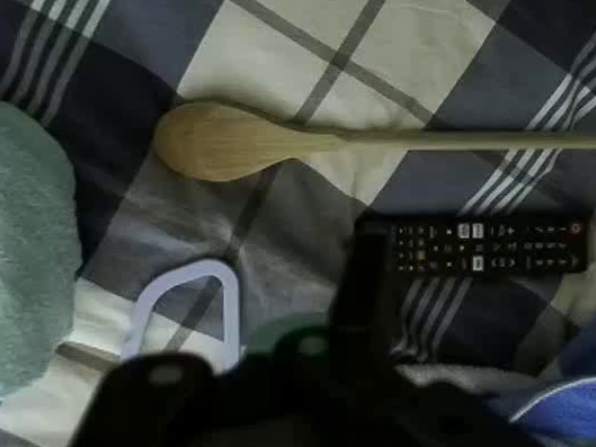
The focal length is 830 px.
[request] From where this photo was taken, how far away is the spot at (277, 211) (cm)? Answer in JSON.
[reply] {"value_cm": 57.4}
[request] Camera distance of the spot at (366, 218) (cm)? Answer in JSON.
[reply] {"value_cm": 58.7}
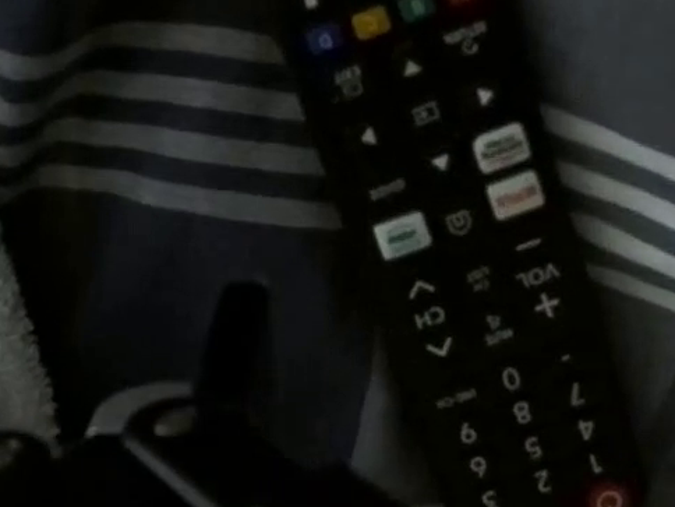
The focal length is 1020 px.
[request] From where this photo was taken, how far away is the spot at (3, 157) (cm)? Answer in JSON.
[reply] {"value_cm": 20.5}
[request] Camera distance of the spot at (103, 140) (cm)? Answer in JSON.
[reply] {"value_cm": 21.1}
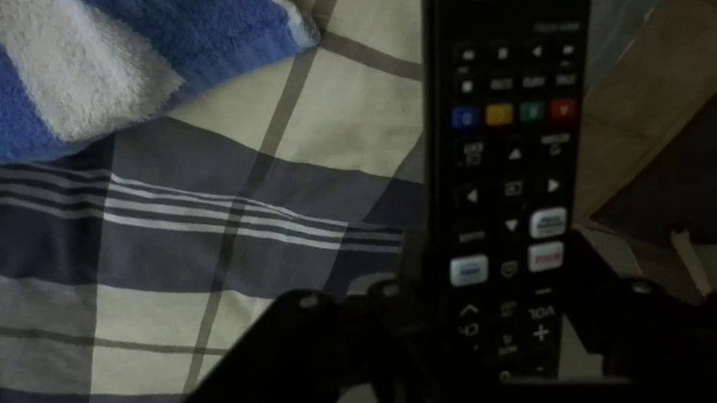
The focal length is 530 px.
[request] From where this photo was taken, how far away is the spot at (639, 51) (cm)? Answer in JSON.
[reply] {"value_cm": 102.6}
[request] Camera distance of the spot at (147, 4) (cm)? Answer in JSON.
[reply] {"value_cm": 22.3}
